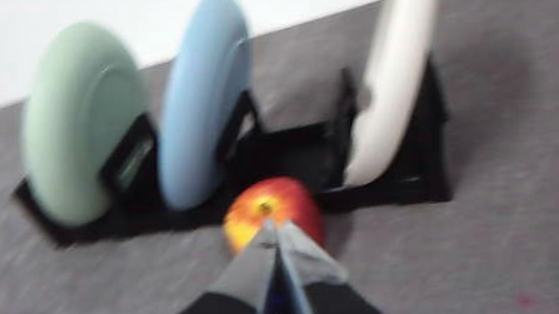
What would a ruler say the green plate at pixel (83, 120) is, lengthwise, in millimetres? 174 millimetres
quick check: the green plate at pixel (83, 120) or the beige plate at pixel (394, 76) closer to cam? The beige plate
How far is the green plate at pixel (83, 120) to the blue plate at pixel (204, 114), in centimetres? 12.5 centimetres
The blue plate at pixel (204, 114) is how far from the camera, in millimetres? 418 millimetres
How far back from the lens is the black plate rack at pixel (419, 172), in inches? 17.1 inches
